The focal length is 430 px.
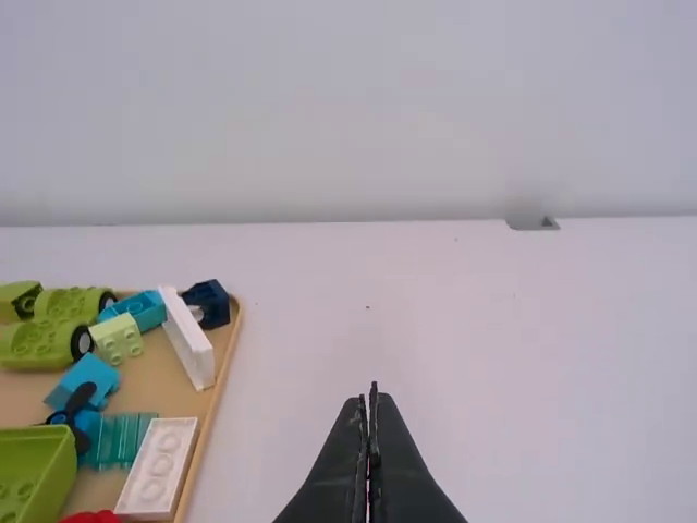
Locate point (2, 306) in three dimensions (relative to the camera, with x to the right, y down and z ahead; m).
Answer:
(-0.317, 0.037, 0.376)

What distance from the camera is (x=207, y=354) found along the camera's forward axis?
1.028 ft

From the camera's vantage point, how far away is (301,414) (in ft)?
1.03

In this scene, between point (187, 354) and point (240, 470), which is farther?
point (187, 354)

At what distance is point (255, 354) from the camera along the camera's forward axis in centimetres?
36.3

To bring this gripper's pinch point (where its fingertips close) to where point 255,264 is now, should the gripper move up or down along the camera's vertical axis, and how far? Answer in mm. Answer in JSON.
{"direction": "up", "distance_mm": 36}

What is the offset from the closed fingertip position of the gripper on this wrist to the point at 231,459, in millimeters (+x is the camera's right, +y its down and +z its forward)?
(-85, 95, 189)

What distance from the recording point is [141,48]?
46.9 cm

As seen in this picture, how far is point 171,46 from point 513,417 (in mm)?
506

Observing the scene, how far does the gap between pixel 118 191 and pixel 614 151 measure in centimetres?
65.7

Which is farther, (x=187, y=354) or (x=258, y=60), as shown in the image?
(x=258, y=60)

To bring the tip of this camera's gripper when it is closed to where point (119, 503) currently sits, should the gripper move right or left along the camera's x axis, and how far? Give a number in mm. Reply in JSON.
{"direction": "left", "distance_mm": 138}

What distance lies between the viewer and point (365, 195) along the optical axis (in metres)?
0.58

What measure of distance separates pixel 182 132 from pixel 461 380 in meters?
0.43

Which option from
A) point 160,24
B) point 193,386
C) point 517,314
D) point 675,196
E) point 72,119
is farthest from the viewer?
point 675,196

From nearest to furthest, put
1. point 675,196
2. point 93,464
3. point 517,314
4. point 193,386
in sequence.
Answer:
point 93,464, point 193,386, point 517,314, point 675,196

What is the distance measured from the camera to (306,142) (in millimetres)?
535

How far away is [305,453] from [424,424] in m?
0.09

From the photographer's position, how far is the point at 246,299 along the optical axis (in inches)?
16.82

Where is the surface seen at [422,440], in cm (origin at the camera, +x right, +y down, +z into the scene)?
(4.5, 12.2, 29.5)

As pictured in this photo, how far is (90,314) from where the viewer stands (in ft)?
1.20

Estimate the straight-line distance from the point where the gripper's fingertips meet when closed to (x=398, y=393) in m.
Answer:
0.24

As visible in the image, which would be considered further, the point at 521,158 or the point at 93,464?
the point at 521,158

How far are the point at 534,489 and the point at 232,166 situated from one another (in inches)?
18.72

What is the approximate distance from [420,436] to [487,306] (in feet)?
0.54

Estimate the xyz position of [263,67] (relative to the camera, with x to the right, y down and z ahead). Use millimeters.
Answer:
(-109, -228, 486)

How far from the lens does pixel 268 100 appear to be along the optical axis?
0.51 metres
